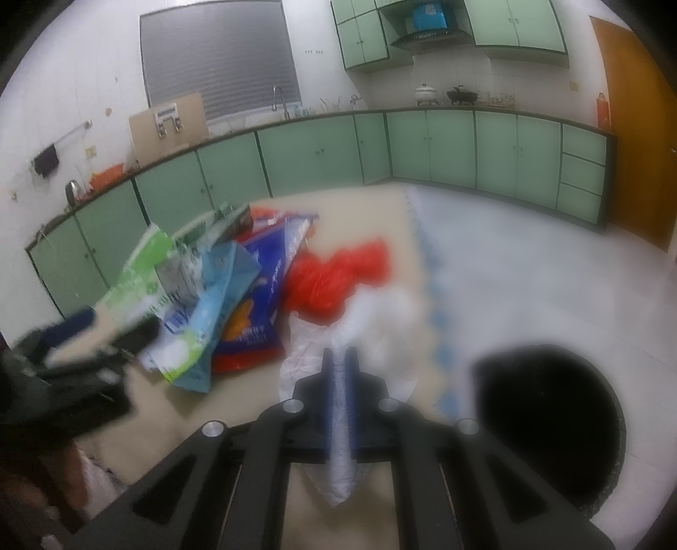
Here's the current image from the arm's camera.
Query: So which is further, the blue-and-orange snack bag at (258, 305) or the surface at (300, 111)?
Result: the surface at (300, 111)
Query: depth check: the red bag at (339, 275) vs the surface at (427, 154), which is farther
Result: the surface at (427, 154)
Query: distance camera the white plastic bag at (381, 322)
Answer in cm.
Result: roughly 14 cm
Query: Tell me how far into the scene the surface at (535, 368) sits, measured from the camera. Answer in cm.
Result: roughly 35 cm
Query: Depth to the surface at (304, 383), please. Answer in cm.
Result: roughly 10 cm
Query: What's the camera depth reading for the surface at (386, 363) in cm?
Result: roughly 13 cm
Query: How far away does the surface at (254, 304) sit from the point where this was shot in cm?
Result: roughly 20 cm
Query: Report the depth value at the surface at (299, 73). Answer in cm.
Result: roughly 193 cm
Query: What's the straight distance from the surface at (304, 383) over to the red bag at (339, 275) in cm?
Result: roughly 12 cm
